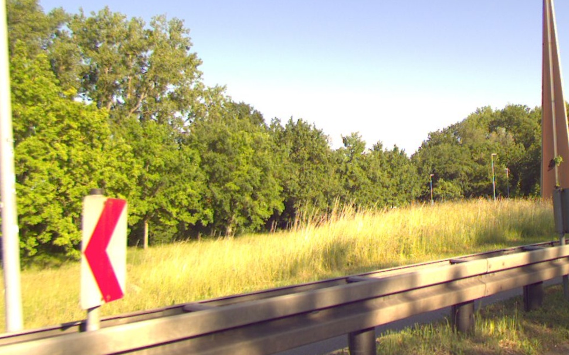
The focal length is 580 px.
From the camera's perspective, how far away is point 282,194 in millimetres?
72327

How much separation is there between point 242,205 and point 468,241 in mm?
55813

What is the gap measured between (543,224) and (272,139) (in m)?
50.5

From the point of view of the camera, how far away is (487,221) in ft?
53.7

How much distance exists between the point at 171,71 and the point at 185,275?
6511 centimetres

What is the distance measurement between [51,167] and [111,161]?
4661mm

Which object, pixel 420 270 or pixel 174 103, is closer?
pixel 420 270

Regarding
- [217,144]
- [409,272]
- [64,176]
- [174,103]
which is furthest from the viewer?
[174,103]

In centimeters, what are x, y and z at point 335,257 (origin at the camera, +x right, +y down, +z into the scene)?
(103, 153, 1154)

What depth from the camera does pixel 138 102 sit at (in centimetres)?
7382

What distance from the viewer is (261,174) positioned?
206 feet

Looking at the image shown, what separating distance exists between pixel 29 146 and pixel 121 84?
145ft

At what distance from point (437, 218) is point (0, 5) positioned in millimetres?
13584

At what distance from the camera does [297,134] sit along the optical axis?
7384cm

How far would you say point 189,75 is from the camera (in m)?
79.4

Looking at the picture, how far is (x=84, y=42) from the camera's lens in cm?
7613

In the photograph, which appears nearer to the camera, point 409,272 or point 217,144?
point 409,272

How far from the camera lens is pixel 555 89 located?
95.9 feet

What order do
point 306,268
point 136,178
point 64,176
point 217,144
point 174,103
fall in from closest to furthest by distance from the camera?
point 306,268, point 64,176, point 136,178, point 217,144, point 174,103

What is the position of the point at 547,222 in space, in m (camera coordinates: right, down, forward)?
(8.44, 1.39, 17.83)

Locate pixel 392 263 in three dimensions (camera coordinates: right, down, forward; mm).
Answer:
(2039, 1563, 10825)

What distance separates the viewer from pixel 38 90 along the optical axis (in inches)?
1598

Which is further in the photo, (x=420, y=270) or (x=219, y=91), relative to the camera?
(x=219, y=91)
